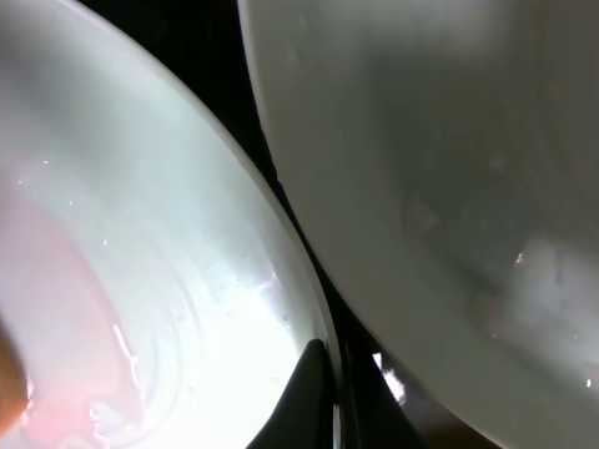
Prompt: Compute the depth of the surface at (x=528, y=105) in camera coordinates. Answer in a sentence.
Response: The surface at (x=528, y=105) is at a depth of 7.5 centimetres.

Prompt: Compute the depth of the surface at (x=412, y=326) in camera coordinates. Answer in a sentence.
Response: The surface at (x=412, y=326) is at a depth of 8.5 centimetres.

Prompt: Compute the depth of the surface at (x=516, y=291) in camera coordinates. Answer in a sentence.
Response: The surface at (x=516, y=291) is at a depth of 8.6 centimetres.

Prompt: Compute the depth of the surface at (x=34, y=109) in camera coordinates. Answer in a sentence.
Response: The surface at (x=34, y=109) is at a depth of 9.8 centimetres.

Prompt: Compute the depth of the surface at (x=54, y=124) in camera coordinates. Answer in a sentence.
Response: The surface at (x=54, y=124) is at a depth of 9.8 centimetres.

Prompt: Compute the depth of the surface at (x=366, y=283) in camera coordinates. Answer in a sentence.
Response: The surface at (x=366, y=283) is at a depth of 8.4 centimetres.

